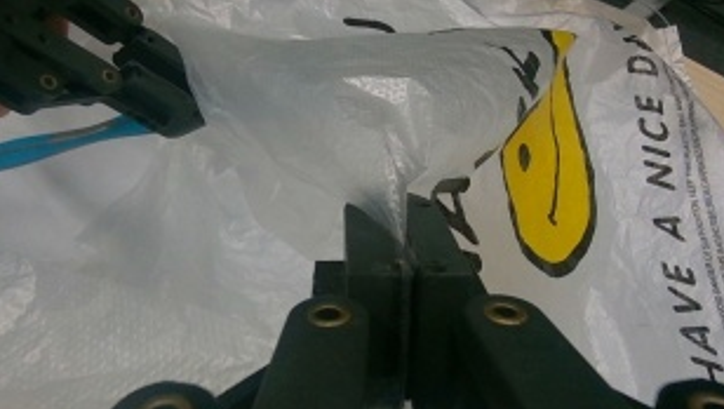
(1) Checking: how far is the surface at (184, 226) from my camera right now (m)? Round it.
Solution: The depth is 0.28 m.
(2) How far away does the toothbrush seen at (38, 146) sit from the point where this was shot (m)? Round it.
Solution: Maybe 0.23 m.
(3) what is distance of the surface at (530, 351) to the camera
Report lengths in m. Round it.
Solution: The camera is 0.06 m from the surface at (530, 351).
